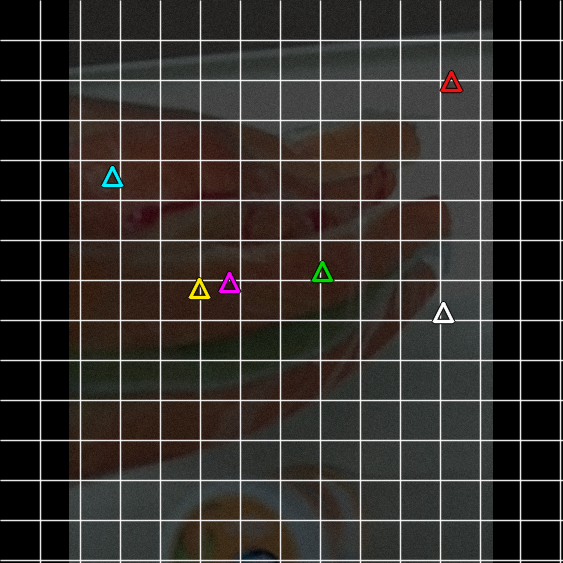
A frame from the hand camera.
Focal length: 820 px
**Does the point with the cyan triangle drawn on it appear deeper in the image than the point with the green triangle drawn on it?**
No.

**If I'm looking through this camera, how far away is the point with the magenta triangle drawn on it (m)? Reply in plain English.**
I'd estimate 0.118 m.

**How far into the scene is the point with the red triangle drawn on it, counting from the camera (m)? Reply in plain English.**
That's 0.338 m.

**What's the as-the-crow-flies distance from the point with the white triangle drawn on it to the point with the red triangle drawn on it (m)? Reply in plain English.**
Around 0.095 m.

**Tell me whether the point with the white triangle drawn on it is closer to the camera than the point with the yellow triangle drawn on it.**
No.

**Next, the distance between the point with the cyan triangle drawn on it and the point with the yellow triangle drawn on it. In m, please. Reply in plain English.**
Somewhere around 0.019 m.

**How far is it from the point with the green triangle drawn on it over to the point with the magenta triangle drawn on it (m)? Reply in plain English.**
About 0.022 m apart.

